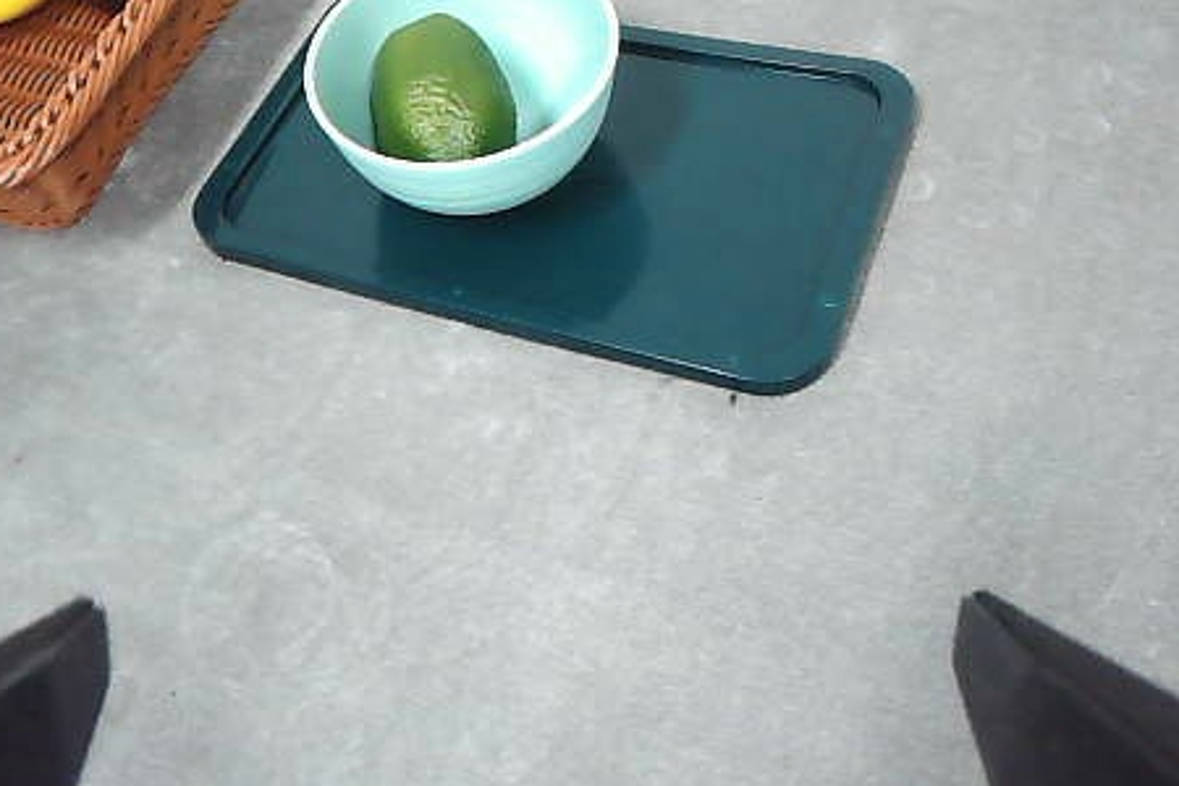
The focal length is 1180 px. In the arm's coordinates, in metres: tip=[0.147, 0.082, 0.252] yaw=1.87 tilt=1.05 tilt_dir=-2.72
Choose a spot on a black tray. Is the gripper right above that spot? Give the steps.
Black tray: at (748, 226)
Where the gripper would land: below the image
Gap right in the image ≈ 0.037 m
Gap up in the image ≈ 0.264 m
Image right, in the arm's axes = (cos(yaw), sin(yaw)) = (cos(1.87), sin(1.87)) = (-0.295, 0.956)
Image up, in the arm's axes = (-sin(yaw), cos(yaw)) = (-0.956, -0.295)
Move = gap right · image right + gap up · image up = 0.037 · (-0.295, 0.956) + 0.264 · (-0.956, -0.295) = (-0.263, -0.043) m
New position = tip + move = (0.147, 0.082) + (-0.263, -0.043) = (-0.116, 0.039) m
Length of the move = √((-0.263)² + (-0.043)²) = 0.266 m
Lined up (within 0.02 m)? 0.266 ≥ 0.02, so no
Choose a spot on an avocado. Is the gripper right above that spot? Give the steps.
Avocado: at (438, 87)
Where the gripper would land: below the image
Gap right in the image ≈ -0.073 m
Gap up in the image ≈ 0.306 m
Image right, in the arm's axes = (cos(yaw), sin(yaw)) = (cos(1.87), sin(1.87)) = (-0.295, 0.956)
Image up, in the arm's axes = (-sin(yaw), cos(yaw)) = (-0.956, -0.295)
Move = gap right · image right + gap up · image up = -0.073 · (-0.295, 0.956) + 0.306 · (-0.956, -0.295) = (-0.271, -0.160) m
New position = tip + move = (0.147, 0.082) + (-0.271, -0.160) = (-0.124, -0.078) m
Length of the move = √((-0.271)² + (-0.160)²) = 0.315 m
Lined up (within 0.02 m)? 0.315 ≥ 0.02, so no
